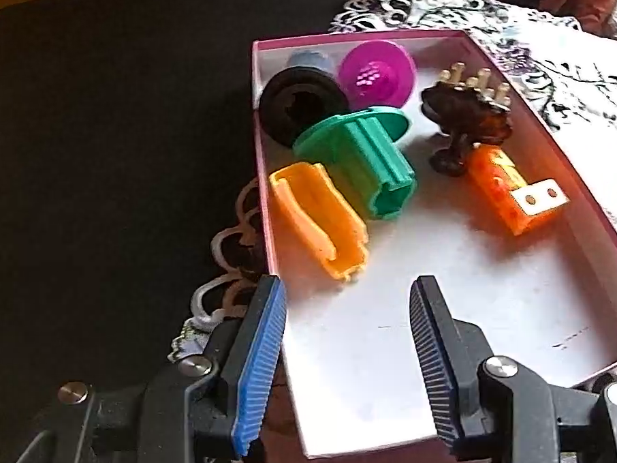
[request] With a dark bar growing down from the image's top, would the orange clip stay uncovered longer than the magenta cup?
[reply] yes
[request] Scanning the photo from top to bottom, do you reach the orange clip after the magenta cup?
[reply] yes
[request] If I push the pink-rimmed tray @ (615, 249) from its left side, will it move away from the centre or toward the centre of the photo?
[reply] away from the centre
